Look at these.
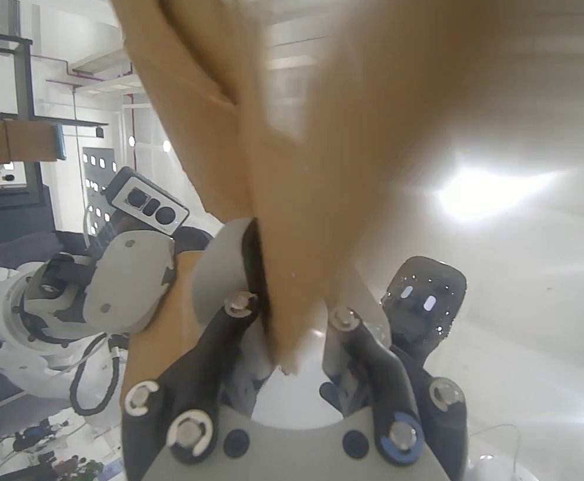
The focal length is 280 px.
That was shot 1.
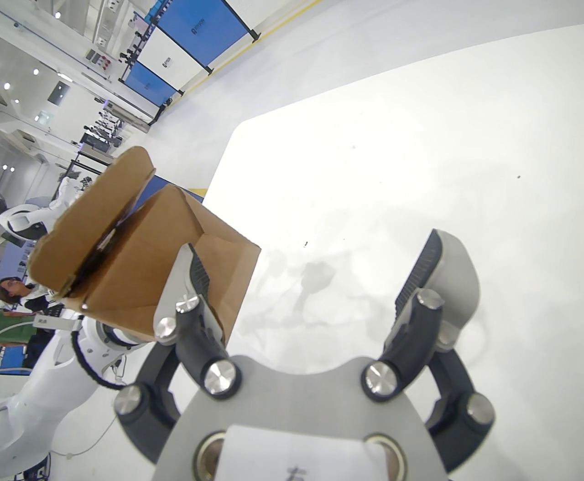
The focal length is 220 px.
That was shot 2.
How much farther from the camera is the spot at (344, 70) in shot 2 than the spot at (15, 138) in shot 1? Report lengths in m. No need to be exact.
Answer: 1.1
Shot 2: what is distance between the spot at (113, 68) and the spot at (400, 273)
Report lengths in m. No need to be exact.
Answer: 7.5
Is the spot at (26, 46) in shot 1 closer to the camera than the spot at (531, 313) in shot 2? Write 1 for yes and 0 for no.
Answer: 0
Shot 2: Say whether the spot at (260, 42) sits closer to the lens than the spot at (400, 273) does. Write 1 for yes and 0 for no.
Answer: 0
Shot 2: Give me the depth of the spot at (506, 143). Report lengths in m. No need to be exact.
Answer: 0.3
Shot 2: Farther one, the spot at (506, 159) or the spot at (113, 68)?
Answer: spot at (113, 68)
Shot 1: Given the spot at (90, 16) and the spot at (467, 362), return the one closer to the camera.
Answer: spot at (467, 362)
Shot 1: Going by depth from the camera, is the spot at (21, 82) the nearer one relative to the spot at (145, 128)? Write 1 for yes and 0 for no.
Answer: 1
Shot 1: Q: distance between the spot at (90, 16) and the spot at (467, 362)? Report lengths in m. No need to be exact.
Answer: 9.2
